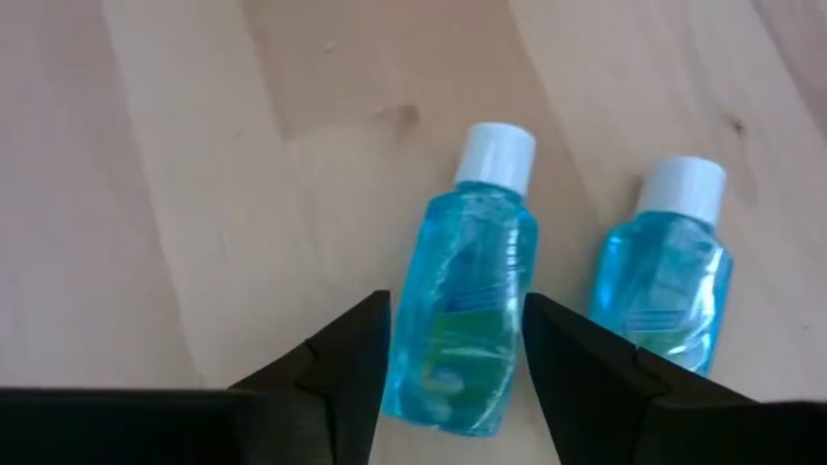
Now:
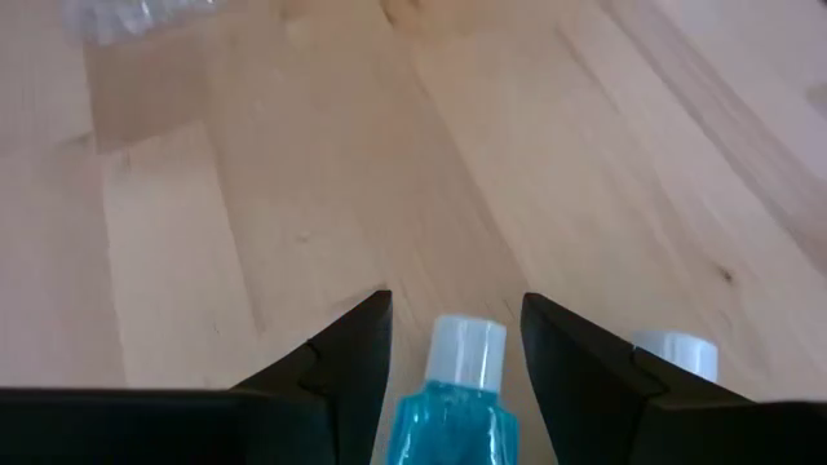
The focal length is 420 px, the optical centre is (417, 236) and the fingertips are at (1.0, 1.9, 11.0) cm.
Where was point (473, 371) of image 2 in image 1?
[501, 172]
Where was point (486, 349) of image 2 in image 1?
[515, 154]
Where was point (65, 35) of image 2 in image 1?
out of view
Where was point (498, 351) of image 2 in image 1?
[526, 157]
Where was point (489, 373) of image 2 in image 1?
[516, 175]
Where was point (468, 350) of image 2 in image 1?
[502, 153]
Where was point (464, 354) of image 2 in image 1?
[498, 156]
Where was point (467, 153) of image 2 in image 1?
out of view
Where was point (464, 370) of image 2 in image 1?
[493, 170]
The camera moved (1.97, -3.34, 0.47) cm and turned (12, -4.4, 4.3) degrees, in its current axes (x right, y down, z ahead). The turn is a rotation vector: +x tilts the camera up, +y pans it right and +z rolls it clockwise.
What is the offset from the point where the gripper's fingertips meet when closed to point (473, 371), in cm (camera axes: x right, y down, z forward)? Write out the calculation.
Same point in image 1: (501, 172)
Lens distortion: small
Without the rotation = (501, 172) rotated by (-12, 4.4, -4.3) degrees = (532, 253)
Disparity in y = 253 - 371 = -118 px
Pixels from centre = 253 - 236 = 17 px
Depth = (focal length · move down - pixels from centre · move ahead) / disparity = (420 · (-3.34) - 17 · 0.47) / (-118) = (-1402.8 - 7.99) / (-118) = -1410.79 / (-118) = 12.0 cm
Right of the camera = (x - centre x) · depth / focal length = (473 - 417) · 12.0 / 420 = 1.6 cm
Down from the camera = (y - centre y) · depth / focal length = (371 - 236) · 12.0 / 420 = 3.9 cm
Offset = (right, down, depth) - fingertips = (1.6, 3.9, 12.0) - (1.0, 1.9, 11.0) = (0.6, 2.0, 1.0) cm
Would the fingertips close on that exact spot? no
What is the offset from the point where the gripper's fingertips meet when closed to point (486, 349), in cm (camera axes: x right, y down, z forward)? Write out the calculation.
Same point in image 1: (515, 154)
Lens distortion: small
Without the rotation = (515, 154) rotated by (-12, 4.4, -4.3) degrees = (544, 234)
Disparity in y = 234 - 349 = -115 px
Pixels from centre = 234 - 236 = -2 px
Depth = (focal length · move down - pixels from centre · move ahead) / disparity = (420 · (-3.34) - (-2) · 0.47) / (-115) = (-1402.8 - (-0.94)) / (-115) = -1401.86 / (-115) = 12.2 cm
Right of the camera = (x - centre x) · depth / focal length = (486 - 417) · 12.2 / 420 = 2.0 cm
Down from the camera = (y - centre y) · depth / focal length = (349 - 236) · 12.2 / 420 = 3.3 cm
Offset = (right, down, depth) - fingertips = (2.0, 3.3, 12.2) - (1.0, 1.9, 11.0) = (1.0, 1.4, 1.2) cm
Would the fingertips close on that exact spot? maybe
